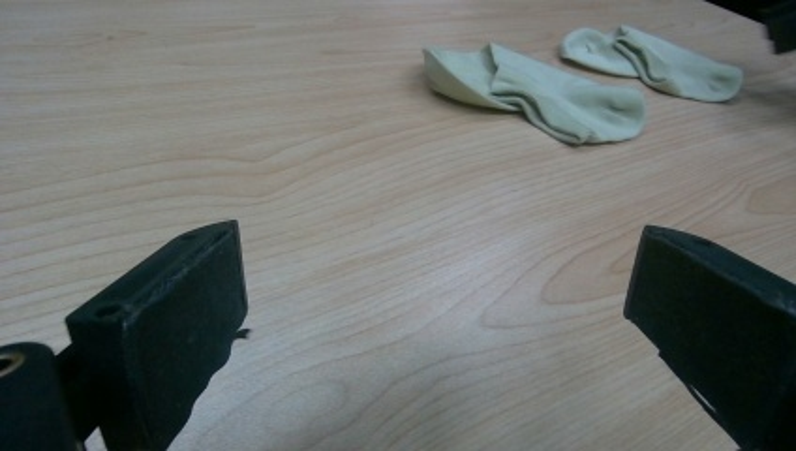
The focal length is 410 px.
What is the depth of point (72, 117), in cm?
20.6
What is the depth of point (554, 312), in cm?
15.7
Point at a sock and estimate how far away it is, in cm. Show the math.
Pixel: (586, 113)
Edge pixels: (426, 59), (640, 129)
Size in the image = sqrt((640 - 426)^2 + (129 - 59)^2) = 225 px
Actual size ≈ 14.3 cm
Distance from the camera = focal length * actual size / size in the image = 410 * 14.3 / 225 = 26.1 cm
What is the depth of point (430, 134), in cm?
23.3
